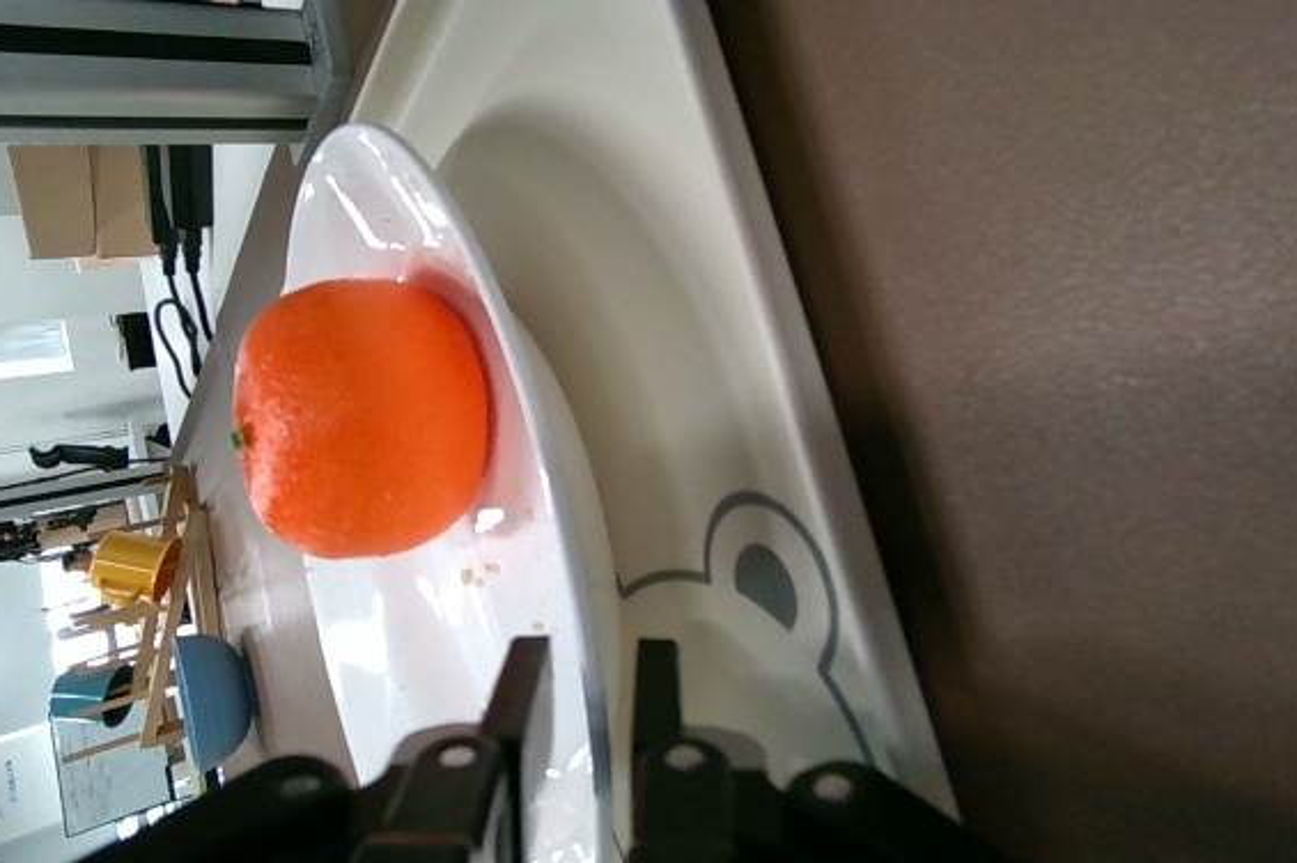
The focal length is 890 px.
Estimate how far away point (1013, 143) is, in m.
0.113
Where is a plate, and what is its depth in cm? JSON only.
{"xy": [414, 625], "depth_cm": 27.8}
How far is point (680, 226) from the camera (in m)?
0.169
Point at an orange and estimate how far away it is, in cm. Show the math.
Position in the image: (359, 372)
Edges: (361, 281), (361, 554)
Apparent size = 554 − 281 = 273 px
Real size ≈ 6.6 cm
Depth = focal length × real size / apparent size = 890 × 6.6 / 273 = 21.5 cm
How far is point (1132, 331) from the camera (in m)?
0.103
